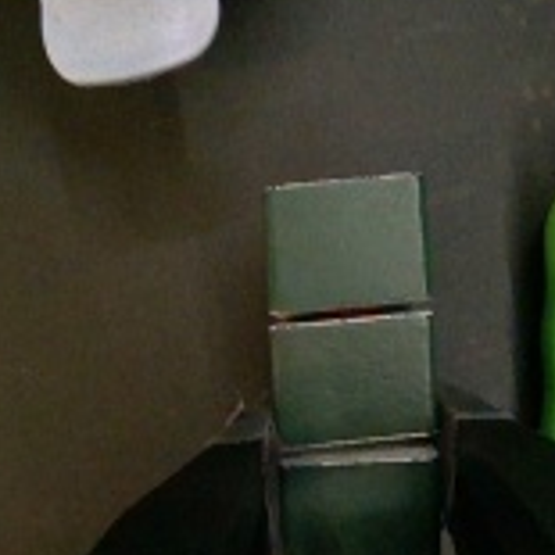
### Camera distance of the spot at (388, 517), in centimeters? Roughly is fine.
12 centimeters

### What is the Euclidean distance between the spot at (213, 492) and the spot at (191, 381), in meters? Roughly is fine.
0.09 meters

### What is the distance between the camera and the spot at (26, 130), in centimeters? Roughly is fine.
19 centimeters

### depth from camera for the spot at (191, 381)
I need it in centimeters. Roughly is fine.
18 centimeters

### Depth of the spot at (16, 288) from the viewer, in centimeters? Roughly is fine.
19 centimeters

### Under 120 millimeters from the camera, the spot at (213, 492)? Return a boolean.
true

